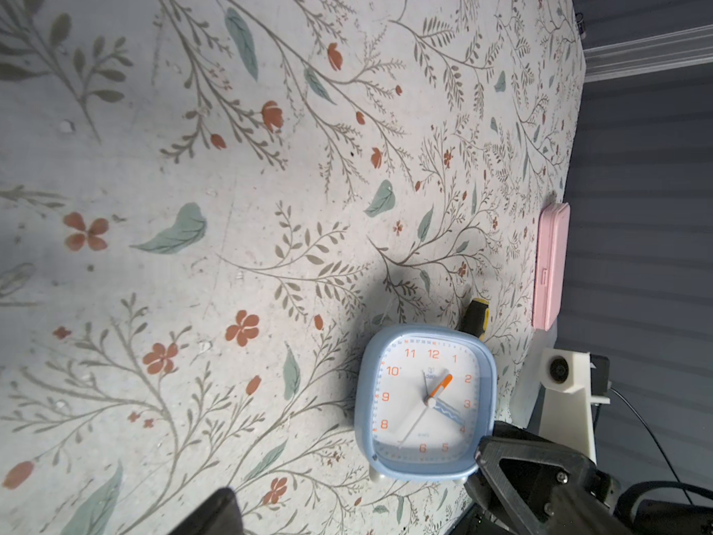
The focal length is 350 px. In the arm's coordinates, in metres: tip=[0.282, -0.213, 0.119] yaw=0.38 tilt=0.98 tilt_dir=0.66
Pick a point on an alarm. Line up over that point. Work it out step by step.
Alarm: at (426, 396)
Going straight down, the gripper lands at: (199, 397)
Gap right in the image ≈ 0.113 m
Gap up in the image ≈ -0.032 m
Image right, in the arm's axes = (cos(yaw), sin(yaw)) = (cos(0.38), sin(0.38)) = (0.929, 0.371)
Image up, in the arm's axes = (-sin(yaw), cos(yaw)) = (-0.371, 0.929)
Move = gap right · image right + gap up · image up = 0.113 · (0.929, 0.371) + (-0.032) · (-0.371, 0.929) = (0.117, 0.012) m
Target = tip + move = (0.282, -0.213) + (0.117, 0.012) = (0.399, -0.201) m
Length of the move = √(0.117² + 0.012²) = 0.118 m
Lined up to begin with (within 0.02 m)? 0.118 ≥ 0.02, so no
